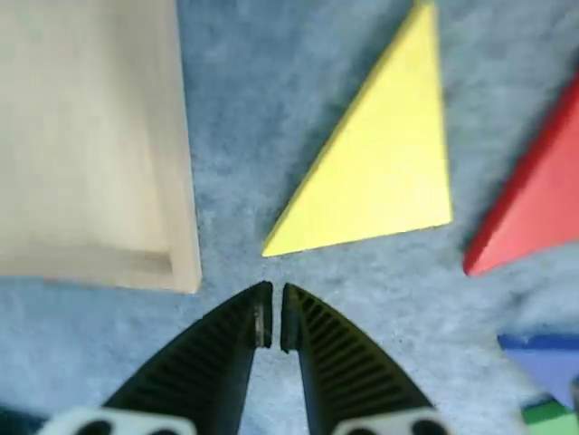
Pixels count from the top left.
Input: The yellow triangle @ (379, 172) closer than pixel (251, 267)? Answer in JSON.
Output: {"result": true}
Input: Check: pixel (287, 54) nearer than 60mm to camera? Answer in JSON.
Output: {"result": false}
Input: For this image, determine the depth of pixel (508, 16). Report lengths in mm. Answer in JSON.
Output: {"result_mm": 107}
